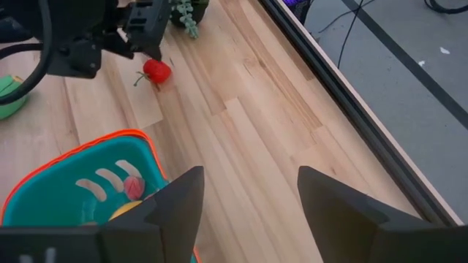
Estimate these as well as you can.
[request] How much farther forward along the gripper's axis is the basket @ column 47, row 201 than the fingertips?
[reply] Looking down the gripper's axis, the fingertips are behind the basket by 131 mm.
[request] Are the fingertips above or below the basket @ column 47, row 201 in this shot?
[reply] In the shot, the fingertips are above the basket @ column 47, row 201.
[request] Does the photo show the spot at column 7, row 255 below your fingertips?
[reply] Yes.
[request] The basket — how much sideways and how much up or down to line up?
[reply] The lateral and vertical move bringing the gripper in line with the basket is 226 mm to the left and 116 mm down.
